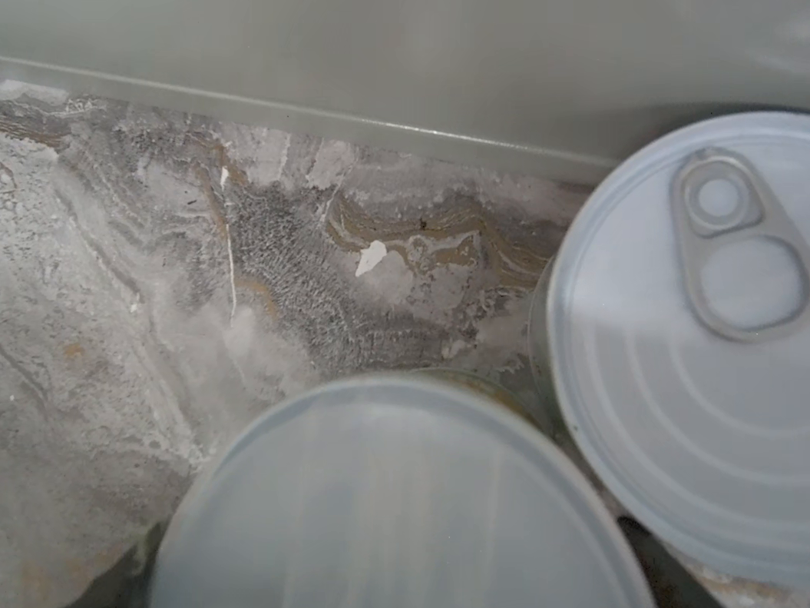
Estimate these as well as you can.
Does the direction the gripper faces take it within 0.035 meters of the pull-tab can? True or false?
False.
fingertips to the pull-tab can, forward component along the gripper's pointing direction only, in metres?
Projected onto the approach axis, the distance from the fingertips to the pull-tab can comes to 0.010 meters.
